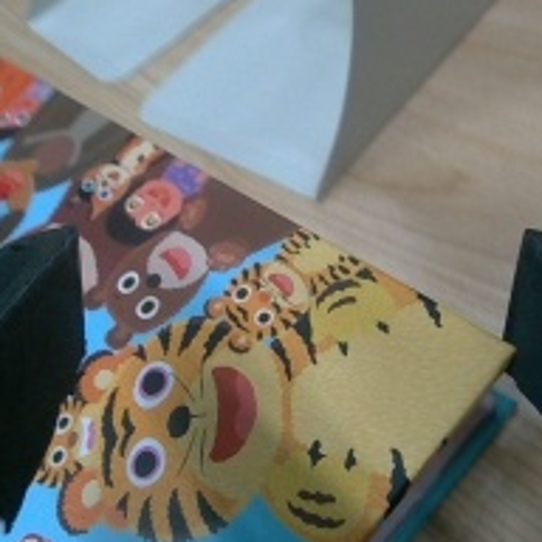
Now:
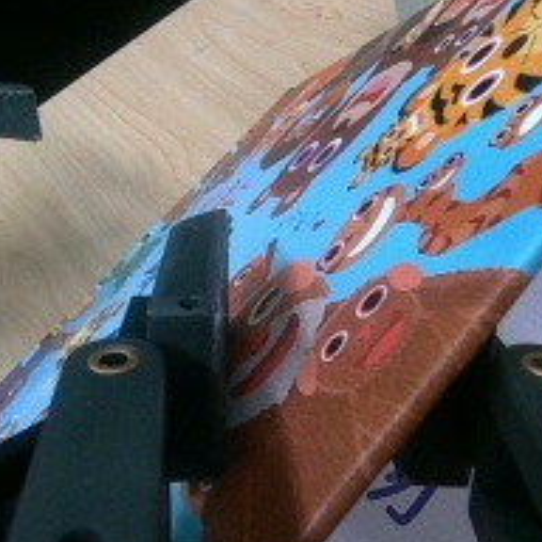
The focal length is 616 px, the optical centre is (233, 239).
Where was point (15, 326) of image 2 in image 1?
out of view
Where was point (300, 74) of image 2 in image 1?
out of view
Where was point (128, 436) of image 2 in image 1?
on the gripper
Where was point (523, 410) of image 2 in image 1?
on the gripper
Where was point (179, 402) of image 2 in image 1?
on the gripper
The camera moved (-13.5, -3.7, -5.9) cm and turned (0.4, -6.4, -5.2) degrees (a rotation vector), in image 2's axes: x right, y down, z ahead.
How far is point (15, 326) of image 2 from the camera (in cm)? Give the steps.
Match in image 1: out of view, so can't triangulate
Depth ≈ 35.3 cm
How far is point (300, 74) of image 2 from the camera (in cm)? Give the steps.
Match in image 1: out of view, so can't triangulate
Depth ≈ 40.7 cm
